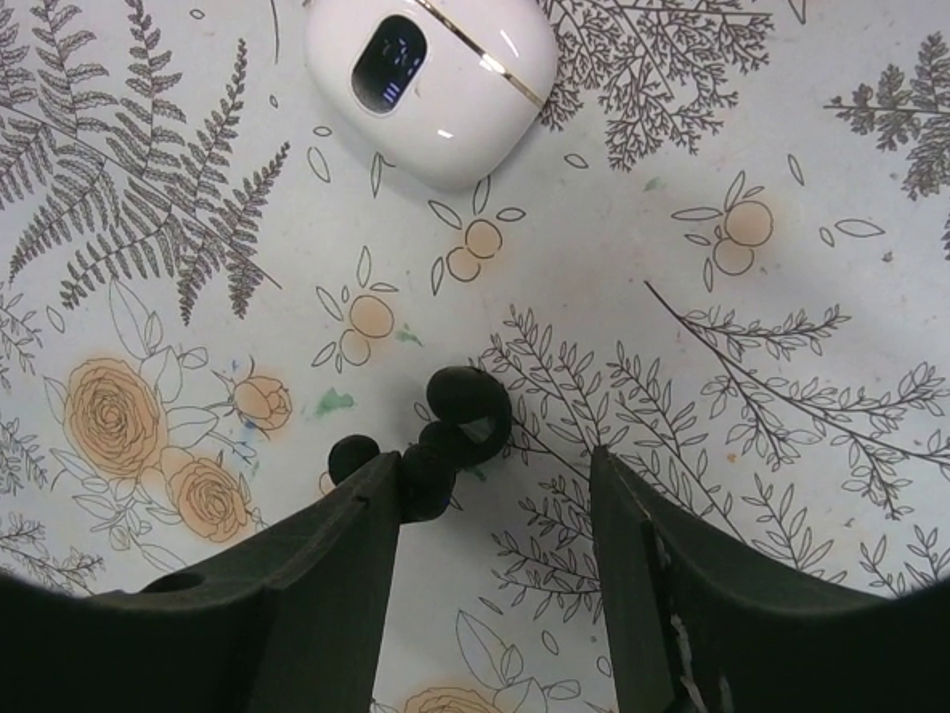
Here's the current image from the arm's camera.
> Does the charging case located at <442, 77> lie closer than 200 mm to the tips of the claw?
Yes
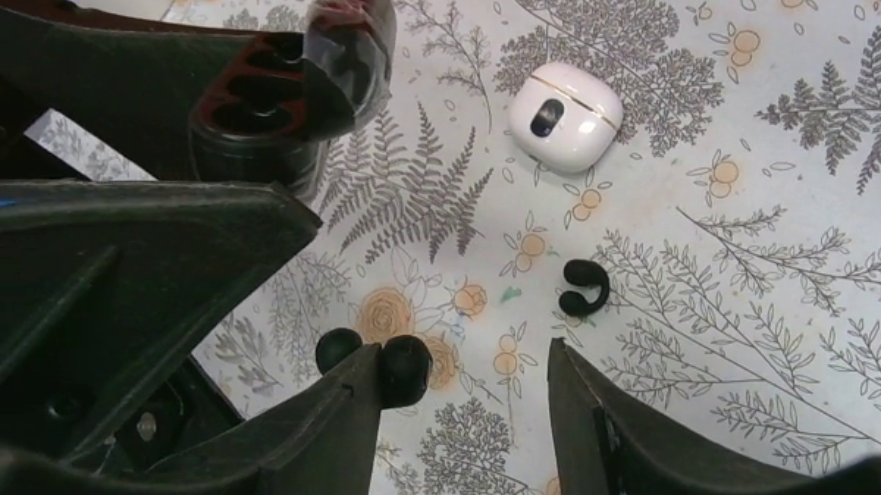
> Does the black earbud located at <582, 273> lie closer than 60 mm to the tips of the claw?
No
